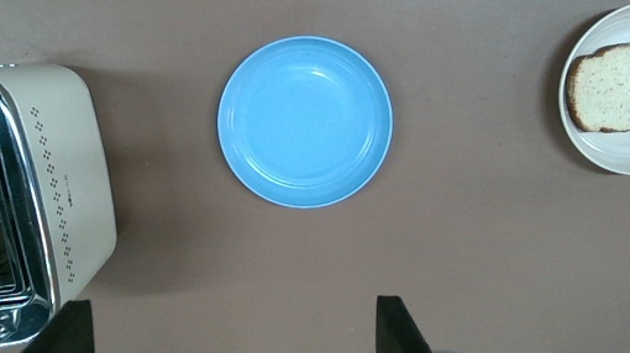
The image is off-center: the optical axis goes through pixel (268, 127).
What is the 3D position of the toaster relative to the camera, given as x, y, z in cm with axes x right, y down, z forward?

(-21.5, 0.6, 39.0)

